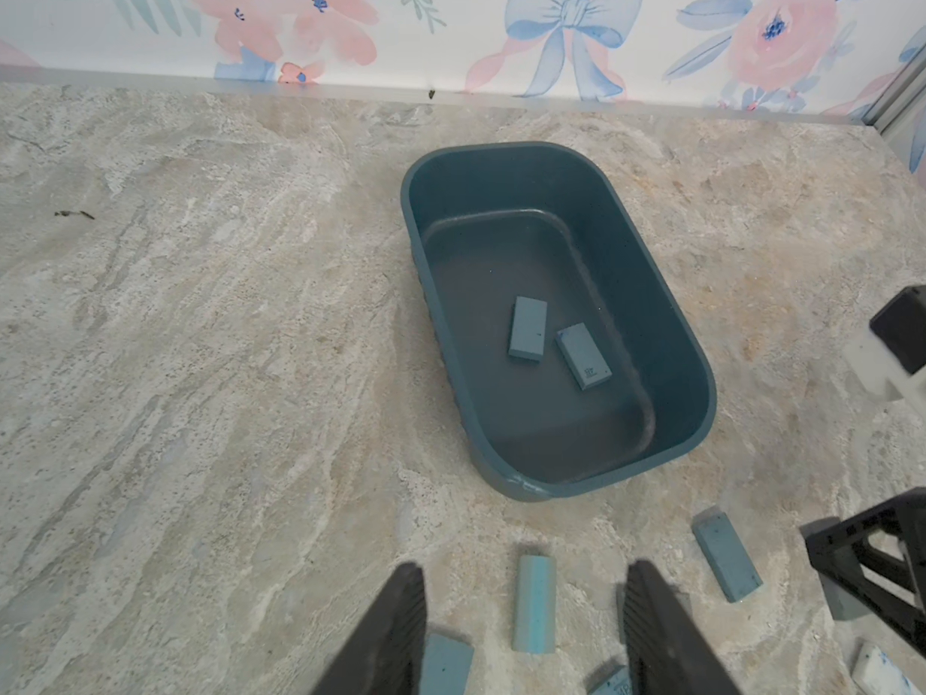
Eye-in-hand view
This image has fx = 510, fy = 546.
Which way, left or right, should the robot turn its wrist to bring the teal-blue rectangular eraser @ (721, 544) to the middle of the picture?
right

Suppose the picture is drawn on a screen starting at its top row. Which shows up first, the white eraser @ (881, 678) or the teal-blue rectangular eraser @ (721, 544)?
the teal-blue rectangular eraser

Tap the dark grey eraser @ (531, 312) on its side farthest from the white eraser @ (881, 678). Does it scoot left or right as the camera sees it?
right

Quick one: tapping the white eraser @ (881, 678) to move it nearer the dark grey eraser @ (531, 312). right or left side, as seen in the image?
right

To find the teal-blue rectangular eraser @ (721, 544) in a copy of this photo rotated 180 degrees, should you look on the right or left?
left

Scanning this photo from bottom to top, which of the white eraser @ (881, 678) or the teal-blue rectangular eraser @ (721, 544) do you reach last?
the teal-blue rectangular eraser

